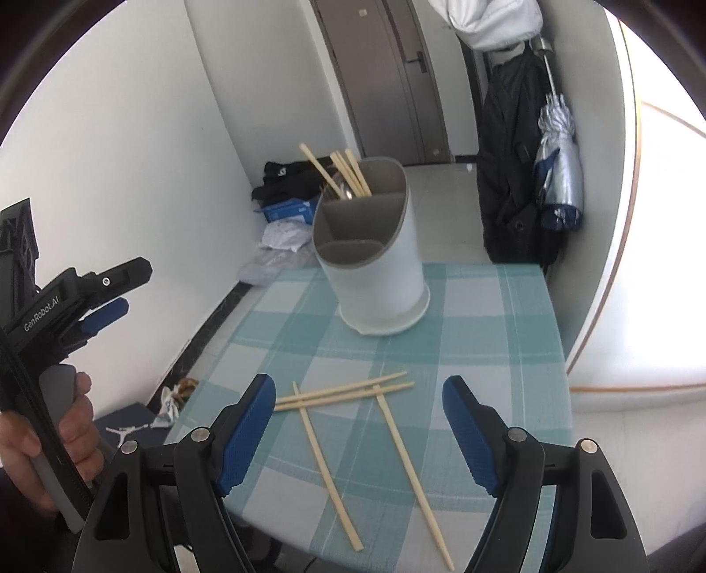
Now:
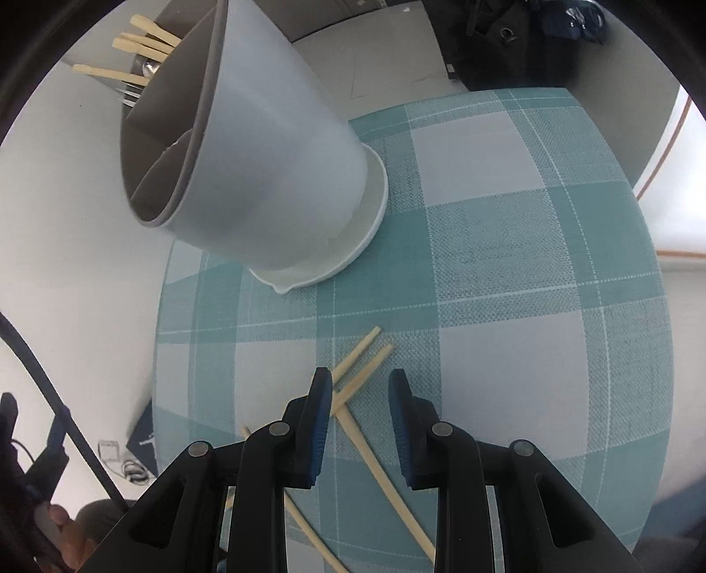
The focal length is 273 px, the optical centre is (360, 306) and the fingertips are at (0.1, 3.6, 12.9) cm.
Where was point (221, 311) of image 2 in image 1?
[306, 337]
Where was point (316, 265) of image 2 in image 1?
[388, 324]
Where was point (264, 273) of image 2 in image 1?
[354, 321]
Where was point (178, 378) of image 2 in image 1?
[246, 368]
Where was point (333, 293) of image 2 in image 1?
[388, 343]
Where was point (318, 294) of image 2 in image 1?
[379, 342]
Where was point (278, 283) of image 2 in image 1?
[361, 329]
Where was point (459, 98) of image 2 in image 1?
[476, 267]
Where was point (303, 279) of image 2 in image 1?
[375, 330]
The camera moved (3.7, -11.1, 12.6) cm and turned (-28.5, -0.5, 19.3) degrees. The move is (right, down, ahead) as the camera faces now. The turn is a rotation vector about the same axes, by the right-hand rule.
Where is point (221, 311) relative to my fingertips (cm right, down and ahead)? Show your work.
Match in image 1: (306, 337)
Lens distortion: small
With the camera's turn undone = (306, 337) rotated by (28.5, 0.5, -19.3) degrees = (296, 216)
Parallax in y = 216 − 311 = -95 px
Pixels from centre = 216 − 306 = -90 px
Depth = (focal length × move down − pixels from centre × move ahead) ÷ parallax = (273 × (-11.1) − (-90) × 12.6) ÷ (-95) = (-3030.3 − (-1134)) ÷ (-95) = -1896.3 ÷ (-95) = 20.0 cm
Right of the camera ≈ -11.2 cm
Down from the camera ≈ 0.4 cm
Offset = (right, down, depth) − fingertips = (-11.2, 0.4, 20.0) − (0.1, 3.6, 12.9) = (-11.3, -3.2, 7.1) cm
Between the fingers? no
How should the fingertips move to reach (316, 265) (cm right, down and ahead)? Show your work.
Match in image 1: (388, 324)
Lens distortion: small
With the camera's turn undone = (388, 324) rotated by (28.5, 0.5, -19.3) degrees = (374, 171)
Parallax in y = 171 − 265 = -94 px
Pixels from centre = 171 − 306 = -135 px
Depth = (focal length × move down − pixels from centre × move ahead) ÷ parallax = (273 × (-11.1) − (-135) × 12.6) ÷ (-94) = (-3030.3 − (-1701)) ÷ (-94) = -1329.3 ÷ (-94) = 14.1 cm
Right of the camera = (x − centre x) × depth ÷ focal length = (316 − 360) × 14.1 ÷ 273 = -2.3 cm
Down from the camera = (y − centre y) × depth ÷ focal length = (265 − 306) × 14.1 ÷ 273 = -2.1 cm
Offset = (right, down, depth) − fingertips = (-2.3, -2.1, 14.1) − (0.1, 3.6, 12.9) = (-2.4, -5.7, 1.2) cm
Between the fingers? no
